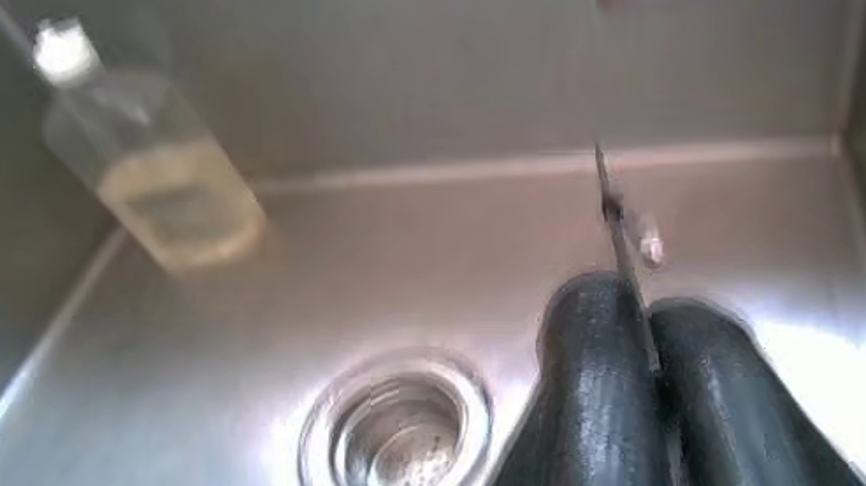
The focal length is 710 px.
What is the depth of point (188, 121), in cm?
41.9
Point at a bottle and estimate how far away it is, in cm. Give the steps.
Location: (150, 162)
Edges: (37, 37), (240, 253)
Span in pixels = √((240 - 37)² + (253 - 37)²) = 296 px
Physical span ≈ 16.6 cm
Distance from the camera = focal length × physical span / span in pixels = 710 × 16.6 / 296 = 39.8 cm
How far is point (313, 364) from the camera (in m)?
0.417
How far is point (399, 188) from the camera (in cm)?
49.2
